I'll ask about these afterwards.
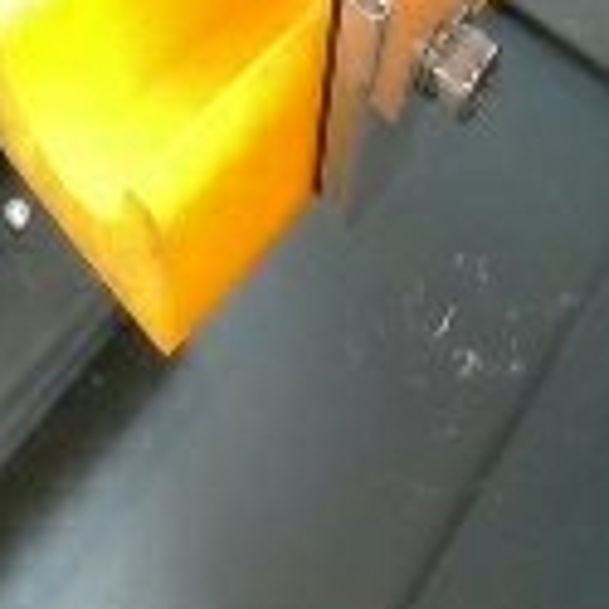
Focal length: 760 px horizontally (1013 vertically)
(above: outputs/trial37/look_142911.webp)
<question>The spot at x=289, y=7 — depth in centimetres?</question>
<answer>13.7 centimeters.</answer>
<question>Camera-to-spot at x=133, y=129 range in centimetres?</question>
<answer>12.5 centimeters.</answer>
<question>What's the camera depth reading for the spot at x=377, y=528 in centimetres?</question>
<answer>27.9 centimeters.</answer>
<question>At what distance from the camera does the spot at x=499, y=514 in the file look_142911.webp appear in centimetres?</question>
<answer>26.4 centimeters.</answer>
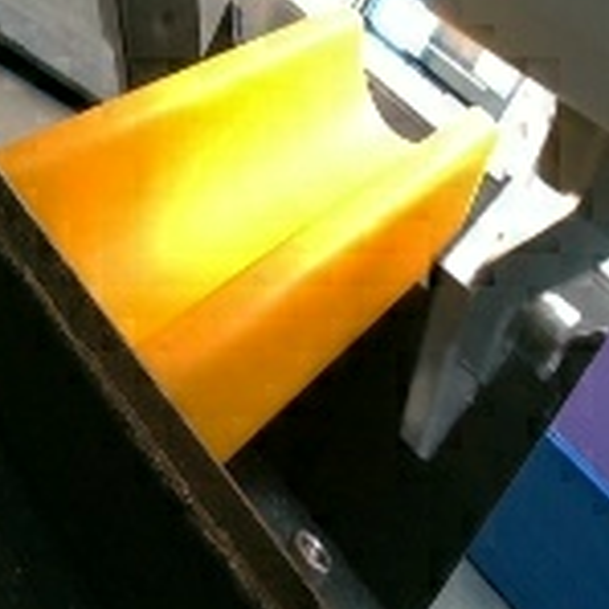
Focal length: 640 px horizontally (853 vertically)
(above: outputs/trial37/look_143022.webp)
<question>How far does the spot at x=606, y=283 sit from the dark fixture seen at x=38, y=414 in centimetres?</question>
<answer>55.5 centimeters.</answer>
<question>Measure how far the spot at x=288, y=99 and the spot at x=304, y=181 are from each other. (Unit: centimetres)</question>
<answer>1.4 centimeters.</answer>
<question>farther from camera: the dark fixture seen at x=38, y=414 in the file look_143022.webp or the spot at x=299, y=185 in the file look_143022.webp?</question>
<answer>The spot at x=299, y=185 in the file look_143022.webp.</answer>
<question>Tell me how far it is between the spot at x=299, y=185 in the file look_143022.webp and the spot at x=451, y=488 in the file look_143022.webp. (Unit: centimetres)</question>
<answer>6.2 centimeters.</answer>
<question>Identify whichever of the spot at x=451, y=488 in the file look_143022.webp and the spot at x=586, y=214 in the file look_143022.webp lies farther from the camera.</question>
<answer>The spot at x=451, y=488 in the file look_143022.webp.</answer>
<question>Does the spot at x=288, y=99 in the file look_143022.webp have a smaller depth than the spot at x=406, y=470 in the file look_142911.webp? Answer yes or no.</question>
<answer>Yes.</answer>
